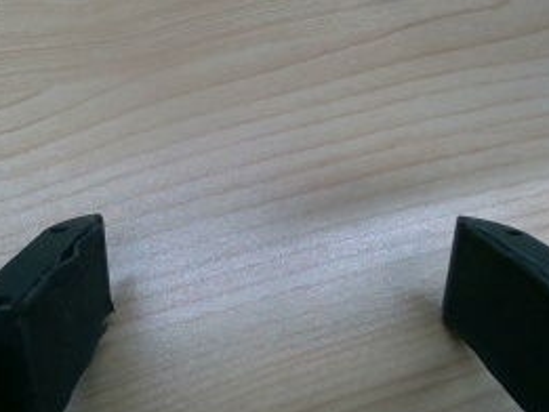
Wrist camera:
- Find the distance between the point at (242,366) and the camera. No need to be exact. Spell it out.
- ninety-eight millimetres
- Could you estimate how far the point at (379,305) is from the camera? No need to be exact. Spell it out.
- one hundred seven millimetres
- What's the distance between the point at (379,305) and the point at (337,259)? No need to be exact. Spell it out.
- fourteen millimetres
